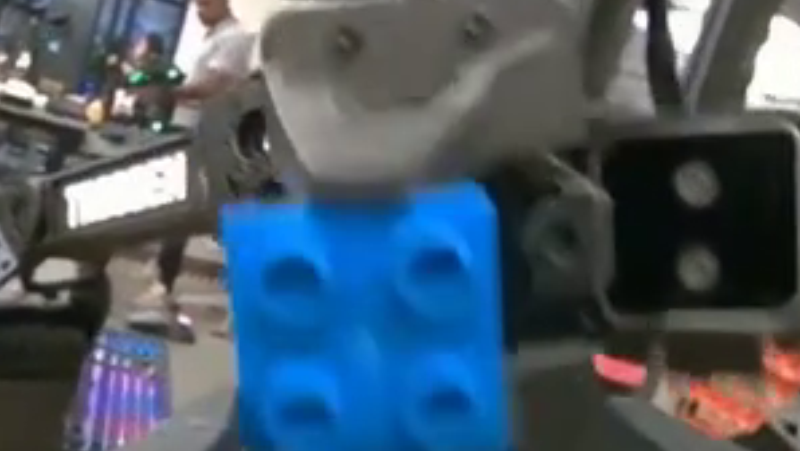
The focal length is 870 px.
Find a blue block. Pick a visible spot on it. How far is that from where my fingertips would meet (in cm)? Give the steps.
Where the fingertips would meet: at (433, 439), depth ≈ 11.0 cm
Blue block: at (361, 277), depth ≈ 10.2 cm
Ahead = object depth - fingertip depth = 10.2 - 11.0 = -0.8 cm
Right of the fingertips ≈ -0.9 cm
Down from the fingertips ≈ -2.0 cm
Distance = √(ahead² + right² + down²) = √((-0.8)² + (-0.9)² + (-2.0)²) = 2.3 cm
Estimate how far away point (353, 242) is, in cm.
10.2
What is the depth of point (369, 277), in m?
0.102
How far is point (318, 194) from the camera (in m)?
0.105
